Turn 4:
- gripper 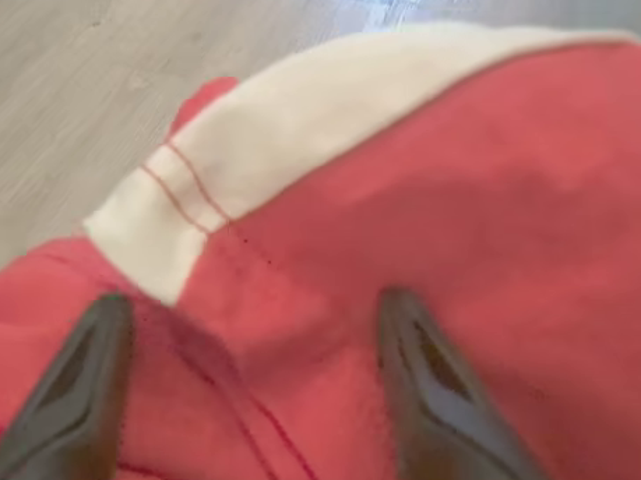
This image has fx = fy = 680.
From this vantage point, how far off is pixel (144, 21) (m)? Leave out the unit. 1.068
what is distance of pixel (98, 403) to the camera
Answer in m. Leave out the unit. 0.080
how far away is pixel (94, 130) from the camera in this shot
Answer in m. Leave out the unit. 0.880
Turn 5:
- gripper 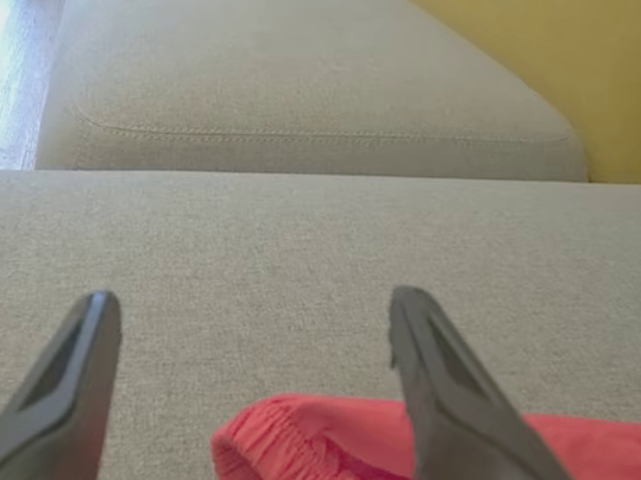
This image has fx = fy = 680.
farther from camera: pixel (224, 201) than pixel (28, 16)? No.
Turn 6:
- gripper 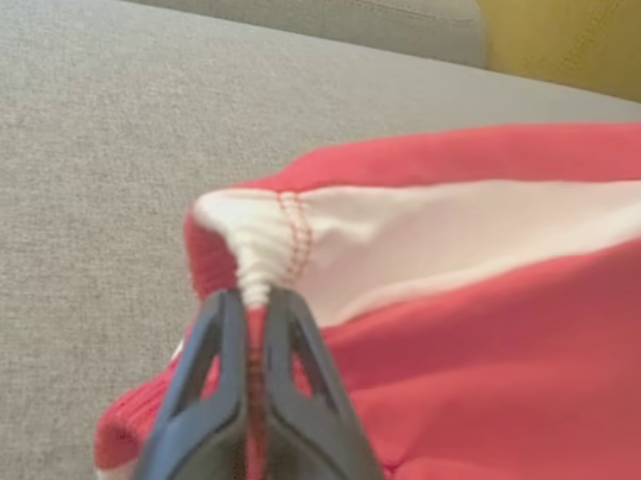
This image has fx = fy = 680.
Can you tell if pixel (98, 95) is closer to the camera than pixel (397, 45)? Yes.
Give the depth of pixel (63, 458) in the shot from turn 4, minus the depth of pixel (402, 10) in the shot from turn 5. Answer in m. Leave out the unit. -0.960
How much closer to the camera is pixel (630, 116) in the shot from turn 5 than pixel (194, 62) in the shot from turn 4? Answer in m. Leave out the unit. 0.238
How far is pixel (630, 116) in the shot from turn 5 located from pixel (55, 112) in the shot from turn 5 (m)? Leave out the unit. 0.597
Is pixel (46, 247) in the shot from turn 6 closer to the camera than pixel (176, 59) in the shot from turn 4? Yes.
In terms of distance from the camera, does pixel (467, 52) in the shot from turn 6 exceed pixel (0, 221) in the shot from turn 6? Yes.
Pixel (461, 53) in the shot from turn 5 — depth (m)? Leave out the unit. 0.883
